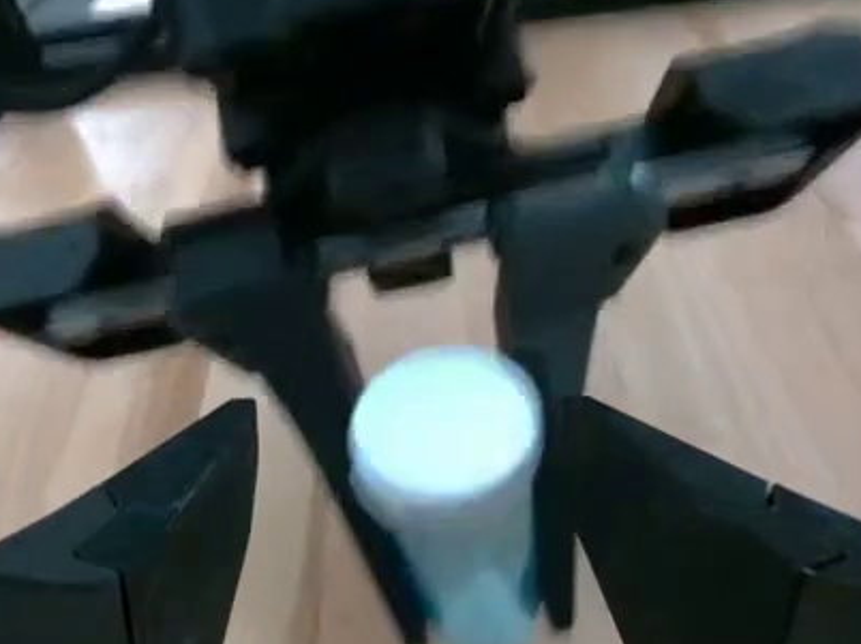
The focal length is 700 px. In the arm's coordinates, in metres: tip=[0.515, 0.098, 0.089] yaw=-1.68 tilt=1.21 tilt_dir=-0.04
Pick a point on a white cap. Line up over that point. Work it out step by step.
White cap: pixel (448, 409)
Where the gripper would land: (406, 423)
Gap right in the picture ≈ 0.007 m
Gap up in the picture ≈ -0.002 m
Picture right, in the arm's axes = (cos(yaw), sin(yaw)) = (cos(-1.68), sin(-1.68)) = (-0.109, -0.994)
Picture up, in the arm's axes = (-sin(yaw), cos(yaw)) = (0.994, -0.109)
Move = gap right × picture right + gap up × picture up = 0.007 × (-0.109, -0.994) + (-0.002) × (0.994, -0.109) = (-0.003, -0.007) m
New position = tip + move = (0.515, 0.098) + (-0.003, -0.007) = (0.512, 0.091) m
Distance to move = √((-0.003)² + (-0.007)²) = 0.008 m
Already lined up (within 0.02 m)? 0.008 < 0.02, so yes
